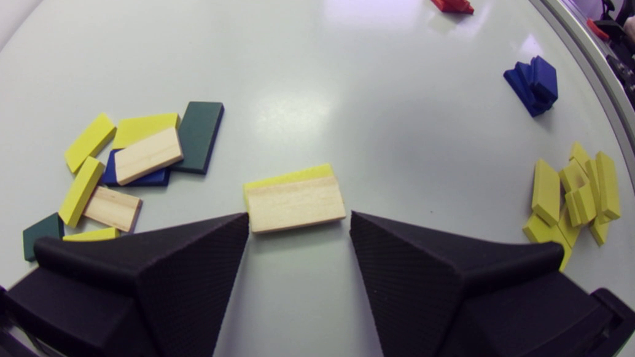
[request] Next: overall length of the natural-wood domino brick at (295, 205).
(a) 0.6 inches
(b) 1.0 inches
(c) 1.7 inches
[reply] (c)
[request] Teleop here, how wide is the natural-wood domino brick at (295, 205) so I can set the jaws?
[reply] 0.8 inches
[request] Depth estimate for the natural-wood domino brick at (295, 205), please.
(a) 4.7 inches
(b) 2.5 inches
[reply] (a)
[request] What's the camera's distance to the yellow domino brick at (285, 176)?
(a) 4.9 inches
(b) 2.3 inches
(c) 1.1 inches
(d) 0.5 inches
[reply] (a)
